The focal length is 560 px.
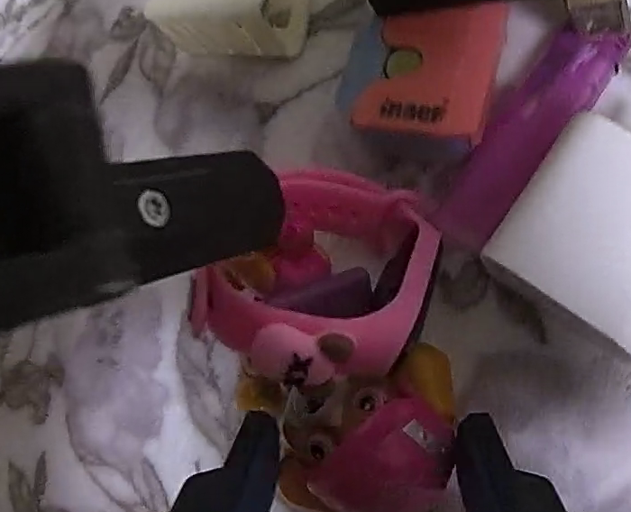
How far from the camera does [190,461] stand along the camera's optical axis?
158 mm

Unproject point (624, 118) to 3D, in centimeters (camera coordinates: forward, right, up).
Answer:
(13.0, 8.2, 3.8)

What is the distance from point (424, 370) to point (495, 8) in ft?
0.323

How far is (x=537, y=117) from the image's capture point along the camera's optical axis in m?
0.131

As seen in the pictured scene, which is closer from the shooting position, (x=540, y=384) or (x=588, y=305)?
(x=588, y=305)

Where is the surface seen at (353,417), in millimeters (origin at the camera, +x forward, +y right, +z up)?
(107, 7, -32)

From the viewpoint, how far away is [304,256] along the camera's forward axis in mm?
126

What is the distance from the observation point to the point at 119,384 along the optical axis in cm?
17.6

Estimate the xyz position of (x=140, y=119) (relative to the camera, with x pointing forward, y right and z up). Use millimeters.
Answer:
(202, -68, 53)

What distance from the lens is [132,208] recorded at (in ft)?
0.232

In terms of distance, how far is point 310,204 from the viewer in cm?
13.1

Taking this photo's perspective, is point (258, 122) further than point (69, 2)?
No

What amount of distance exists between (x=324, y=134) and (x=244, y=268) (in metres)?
0.066

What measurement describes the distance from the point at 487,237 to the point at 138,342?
0.379 feet

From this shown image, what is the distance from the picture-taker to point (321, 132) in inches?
6.56

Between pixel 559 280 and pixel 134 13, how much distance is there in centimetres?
21.2

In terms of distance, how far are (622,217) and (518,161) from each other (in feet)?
0.113

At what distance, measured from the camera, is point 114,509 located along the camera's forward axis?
165mm

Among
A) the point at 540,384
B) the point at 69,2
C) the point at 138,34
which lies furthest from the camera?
the point at 69,2

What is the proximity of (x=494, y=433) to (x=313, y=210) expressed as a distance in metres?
0.065

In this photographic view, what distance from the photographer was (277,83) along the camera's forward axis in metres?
0.179

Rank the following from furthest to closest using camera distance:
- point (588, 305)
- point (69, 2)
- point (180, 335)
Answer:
point (69, 2) > point (180, 335) > point (588, 305)

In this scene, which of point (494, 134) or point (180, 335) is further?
point (180, 335)
